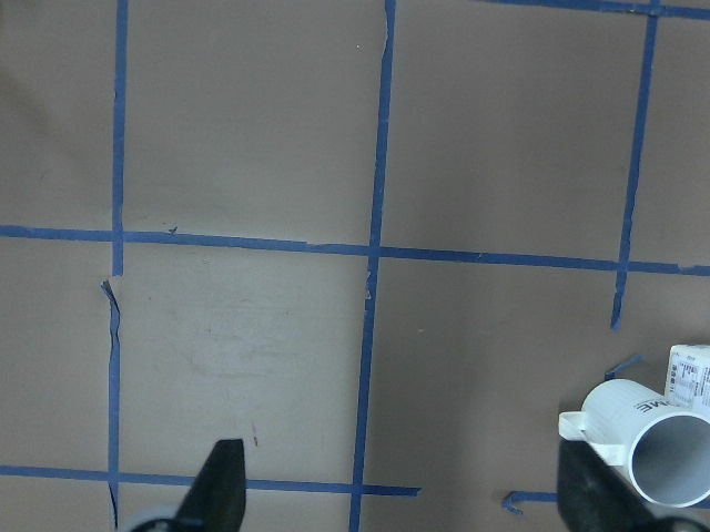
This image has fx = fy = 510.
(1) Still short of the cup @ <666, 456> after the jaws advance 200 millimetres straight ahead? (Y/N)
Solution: Y
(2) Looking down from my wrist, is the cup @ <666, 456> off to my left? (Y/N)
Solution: N
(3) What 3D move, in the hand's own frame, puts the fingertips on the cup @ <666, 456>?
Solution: right: 268 millimetres, down: 149 millimetres and forward: 297 millimetres
